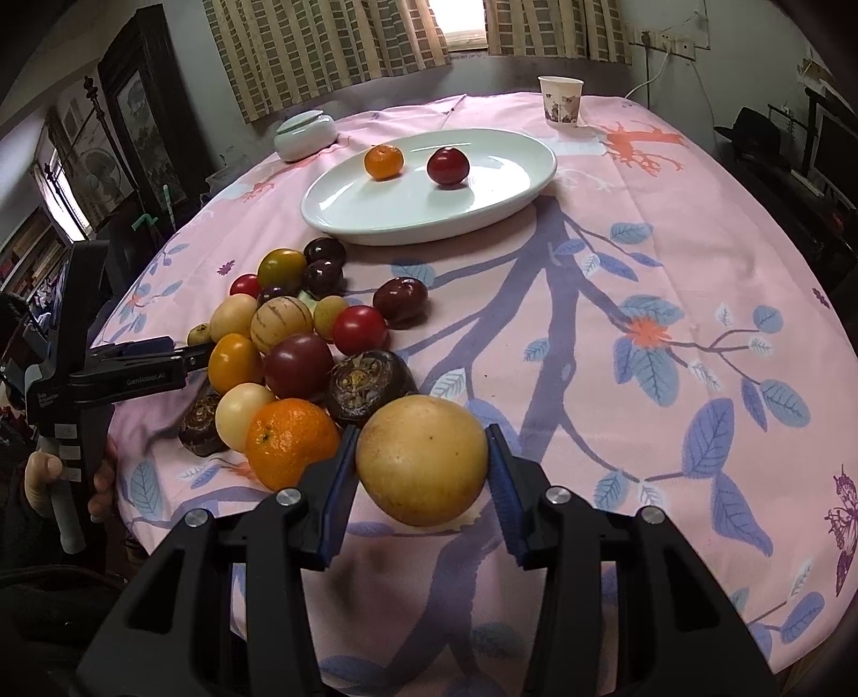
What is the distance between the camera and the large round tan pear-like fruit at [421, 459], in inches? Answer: 3.7 in
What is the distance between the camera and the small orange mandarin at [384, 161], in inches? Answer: 12.8 in
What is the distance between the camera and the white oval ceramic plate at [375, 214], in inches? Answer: 11.6 in
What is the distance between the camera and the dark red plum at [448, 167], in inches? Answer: 10.8 in
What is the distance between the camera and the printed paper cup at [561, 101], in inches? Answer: 14.2 in
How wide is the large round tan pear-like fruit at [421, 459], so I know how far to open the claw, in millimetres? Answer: 43 mm
